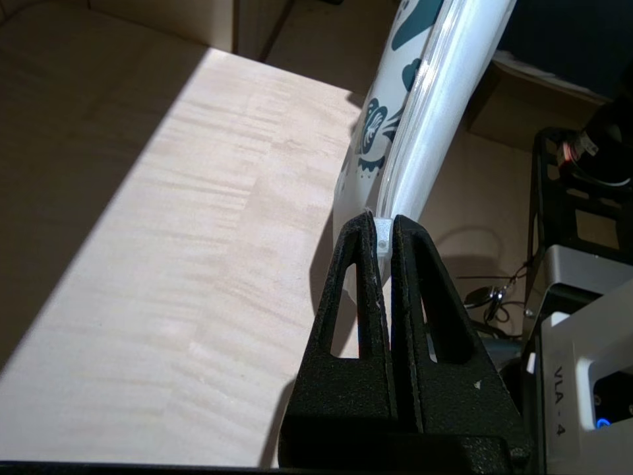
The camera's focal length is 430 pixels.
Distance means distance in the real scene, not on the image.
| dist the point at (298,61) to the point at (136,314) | 154 cm |
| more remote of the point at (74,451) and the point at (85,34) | the point at (85,34) |
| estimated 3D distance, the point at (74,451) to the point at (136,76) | 27 cm |
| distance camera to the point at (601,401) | 40 cm |
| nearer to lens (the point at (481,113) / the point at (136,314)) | the point at (136,314) |
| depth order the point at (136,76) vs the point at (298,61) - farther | the point at (298,61) |
